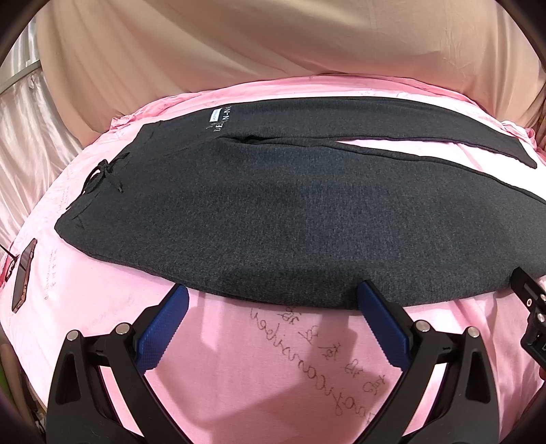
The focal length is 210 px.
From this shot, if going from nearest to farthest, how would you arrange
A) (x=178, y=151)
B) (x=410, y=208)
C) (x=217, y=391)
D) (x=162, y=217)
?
1. (x=217, y=391)
2. (x=410, y=208)
3. (x=162, y=217)
4. (x=178, y=151)

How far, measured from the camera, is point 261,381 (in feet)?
0.311

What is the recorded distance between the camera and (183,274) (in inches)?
5.51

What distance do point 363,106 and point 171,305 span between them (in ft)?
1.099

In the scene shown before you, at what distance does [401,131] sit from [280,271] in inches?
9.48

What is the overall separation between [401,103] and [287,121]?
0.204m

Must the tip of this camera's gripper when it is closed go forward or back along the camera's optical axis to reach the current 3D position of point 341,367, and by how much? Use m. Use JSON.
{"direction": "back", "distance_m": 0.037}

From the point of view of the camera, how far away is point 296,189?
0.170 metres

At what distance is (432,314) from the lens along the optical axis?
9.8 centimetres

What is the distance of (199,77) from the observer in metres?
0.393

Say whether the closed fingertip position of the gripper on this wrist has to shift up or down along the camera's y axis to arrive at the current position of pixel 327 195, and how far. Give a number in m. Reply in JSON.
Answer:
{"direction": "up", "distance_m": 0.057}

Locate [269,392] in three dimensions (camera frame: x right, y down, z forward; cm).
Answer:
(-0.1, 9.4, 9.0)

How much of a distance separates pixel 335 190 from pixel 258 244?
0.076 metres

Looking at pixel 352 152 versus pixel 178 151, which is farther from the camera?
pixel 178 151

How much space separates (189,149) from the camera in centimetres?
24.6

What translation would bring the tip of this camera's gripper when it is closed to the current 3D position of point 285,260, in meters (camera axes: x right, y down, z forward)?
(0.009, -0.011, 0.005)

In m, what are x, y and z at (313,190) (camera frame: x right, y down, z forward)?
(0.034, -0.027, 0.167)

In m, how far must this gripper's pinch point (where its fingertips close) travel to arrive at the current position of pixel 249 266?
0.017

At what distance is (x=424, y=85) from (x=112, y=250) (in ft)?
2.032

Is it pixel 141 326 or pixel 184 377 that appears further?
pixel 184 377

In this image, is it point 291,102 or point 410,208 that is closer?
point 410,208

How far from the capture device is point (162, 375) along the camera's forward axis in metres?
0.100

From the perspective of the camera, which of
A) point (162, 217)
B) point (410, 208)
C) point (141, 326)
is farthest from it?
point (162, 217)

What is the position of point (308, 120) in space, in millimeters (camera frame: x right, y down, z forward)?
(49, -139, 255)

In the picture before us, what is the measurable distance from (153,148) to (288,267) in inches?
11.85

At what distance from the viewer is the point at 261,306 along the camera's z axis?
125mm

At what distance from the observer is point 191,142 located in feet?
0.888
